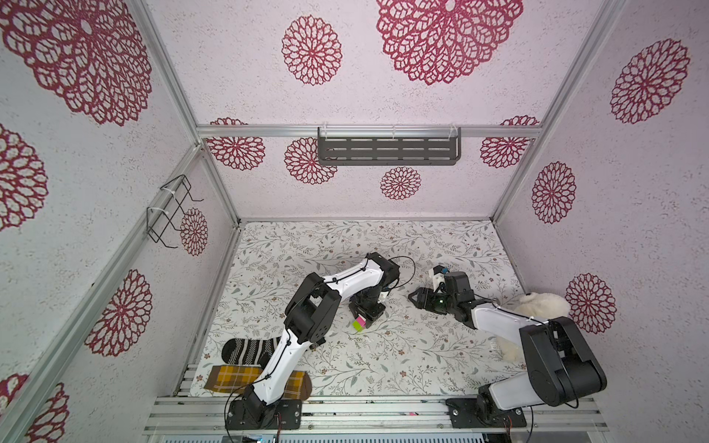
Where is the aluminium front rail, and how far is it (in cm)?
(200, 416), 76.7 cm
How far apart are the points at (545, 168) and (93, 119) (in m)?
1.297
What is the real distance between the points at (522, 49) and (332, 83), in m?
0.551
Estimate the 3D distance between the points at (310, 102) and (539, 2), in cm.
66.2
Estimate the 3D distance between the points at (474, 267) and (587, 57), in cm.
71.2
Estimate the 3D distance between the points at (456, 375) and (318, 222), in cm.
79.2
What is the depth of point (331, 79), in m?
0.840
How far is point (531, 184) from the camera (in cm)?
105.2
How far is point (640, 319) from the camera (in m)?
0.655
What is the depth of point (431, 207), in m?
1.255
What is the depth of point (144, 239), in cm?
69.8
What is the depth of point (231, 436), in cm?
71.1
